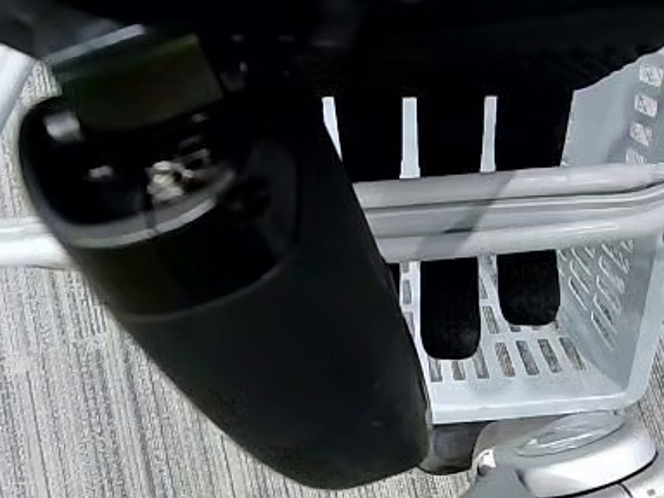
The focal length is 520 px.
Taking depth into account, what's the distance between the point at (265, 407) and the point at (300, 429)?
0.9 cm.
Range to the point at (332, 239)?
7.0 cm.
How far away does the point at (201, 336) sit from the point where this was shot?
7.0 cm.
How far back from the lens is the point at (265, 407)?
8.4 cm.
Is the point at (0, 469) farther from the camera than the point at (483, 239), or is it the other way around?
The point at (0, 469).
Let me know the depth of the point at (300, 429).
8.9 cm.
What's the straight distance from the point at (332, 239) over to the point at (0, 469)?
90.8 cm.
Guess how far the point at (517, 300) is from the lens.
13.2 cm.
